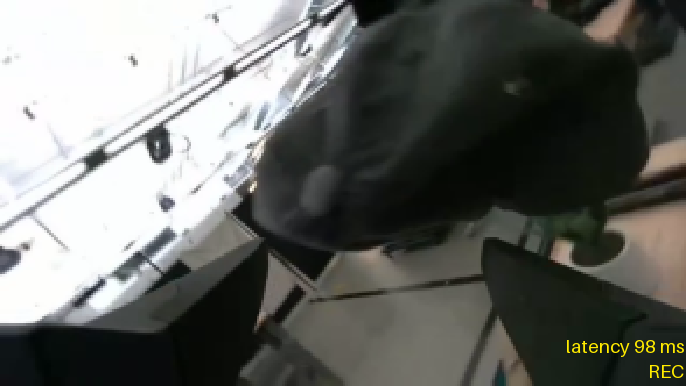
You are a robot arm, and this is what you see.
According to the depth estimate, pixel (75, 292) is 11.7 ft from the camera.
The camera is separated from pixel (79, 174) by 7.6 ft.
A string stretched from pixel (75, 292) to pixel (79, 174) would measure 6.5 ft.
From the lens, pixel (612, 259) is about 1.7 ft away.
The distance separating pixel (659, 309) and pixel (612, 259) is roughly 1.9 ft.
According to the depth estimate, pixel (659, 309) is 0.2 ft from the camera.
